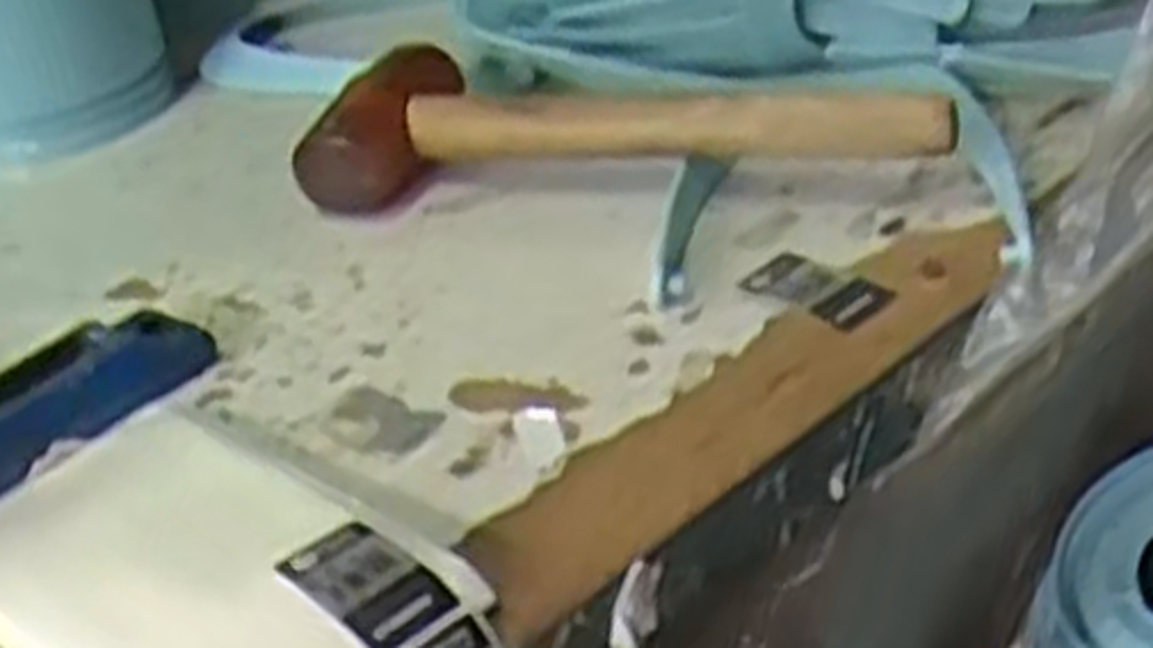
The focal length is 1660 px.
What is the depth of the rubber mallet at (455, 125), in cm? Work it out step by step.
Endpoints: (291, 175), (952, 104)
True span ≈ 28.9 cm
Span in pixels = √((952 - 291)² + (175 - 104)²) = 665 px
Distance = focal length · true span / span in pixels = 1660 · 28.9 / 665 = 72.1 cm
